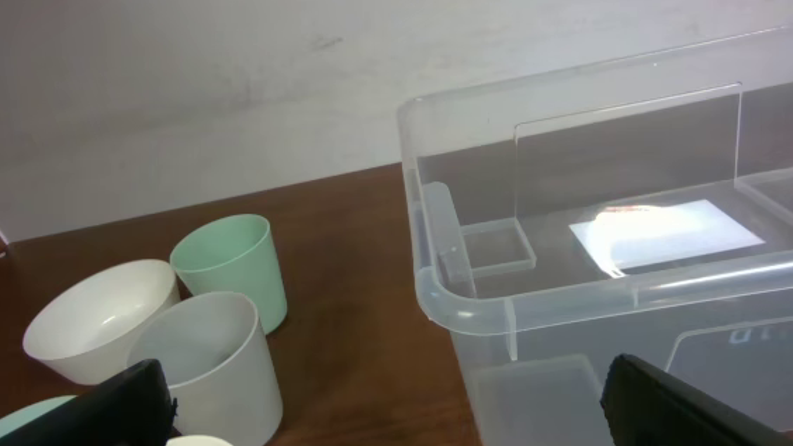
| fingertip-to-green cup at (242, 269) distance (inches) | 10.0 |
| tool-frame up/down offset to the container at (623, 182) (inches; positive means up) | -3.2 |
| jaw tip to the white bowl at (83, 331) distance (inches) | 16.2 |
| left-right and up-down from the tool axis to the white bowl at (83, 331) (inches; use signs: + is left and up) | [10.7, -7.5] |
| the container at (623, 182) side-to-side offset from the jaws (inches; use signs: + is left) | -8.4 |
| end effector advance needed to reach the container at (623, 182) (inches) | 12.7 |
